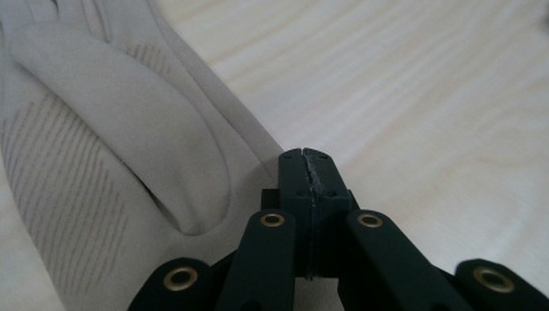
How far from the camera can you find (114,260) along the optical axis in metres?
0.087

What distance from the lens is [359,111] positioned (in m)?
0.135

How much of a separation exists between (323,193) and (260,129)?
4.5cm

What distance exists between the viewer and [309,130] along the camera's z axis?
13.0 cm

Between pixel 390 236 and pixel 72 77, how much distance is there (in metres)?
0.125

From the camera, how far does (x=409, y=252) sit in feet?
0.196

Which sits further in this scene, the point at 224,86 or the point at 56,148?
the point at 224,86

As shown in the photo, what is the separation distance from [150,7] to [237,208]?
122 mm

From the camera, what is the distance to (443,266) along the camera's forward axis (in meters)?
0.107

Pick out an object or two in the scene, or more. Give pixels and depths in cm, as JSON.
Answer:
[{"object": "beige glove", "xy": [94, 141], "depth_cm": 10.1}]

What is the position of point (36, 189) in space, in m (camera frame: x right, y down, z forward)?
(-0.076, 0.011, 0.093)

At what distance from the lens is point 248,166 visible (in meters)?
0.105

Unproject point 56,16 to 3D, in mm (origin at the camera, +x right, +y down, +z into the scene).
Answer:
(-108, -69, 145)

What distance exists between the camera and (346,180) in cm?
12.0

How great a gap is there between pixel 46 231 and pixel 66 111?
44 mm

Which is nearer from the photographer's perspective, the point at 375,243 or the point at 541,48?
the point at 375,243

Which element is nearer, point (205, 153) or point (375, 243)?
point (375, 243)

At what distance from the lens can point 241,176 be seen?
10.3cm
